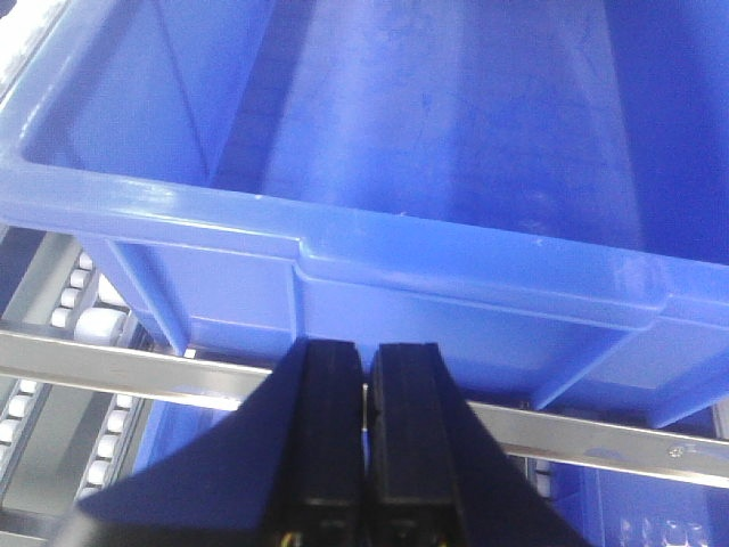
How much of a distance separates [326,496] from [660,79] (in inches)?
17.68

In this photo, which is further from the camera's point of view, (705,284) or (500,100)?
(500,100)

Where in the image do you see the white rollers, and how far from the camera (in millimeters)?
(98, 327), 345 millimeters

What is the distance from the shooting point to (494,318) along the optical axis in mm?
237

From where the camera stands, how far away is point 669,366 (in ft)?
0.856

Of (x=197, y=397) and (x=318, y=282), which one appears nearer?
(x=318, y=282)

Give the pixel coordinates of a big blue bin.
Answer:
(375, 238)

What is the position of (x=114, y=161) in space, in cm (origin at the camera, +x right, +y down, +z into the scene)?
(-10.9, -3.9, 26.0)

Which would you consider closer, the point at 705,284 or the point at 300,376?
the point at 300,376

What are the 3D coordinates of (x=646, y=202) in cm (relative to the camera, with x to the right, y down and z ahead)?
(21.4, -3.2, 41.0)

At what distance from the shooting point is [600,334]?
23.4 centimetres

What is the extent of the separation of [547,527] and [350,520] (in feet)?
0.083

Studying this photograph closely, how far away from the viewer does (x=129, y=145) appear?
272mm

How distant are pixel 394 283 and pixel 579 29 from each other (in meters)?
0.454

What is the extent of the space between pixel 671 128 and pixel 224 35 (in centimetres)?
31.8

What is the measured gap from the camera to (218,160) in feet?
1.334

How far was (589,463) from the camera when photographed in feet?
1.202

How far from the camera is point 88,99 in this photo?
23.4cm

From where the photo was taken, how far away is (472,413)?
0.093 meters
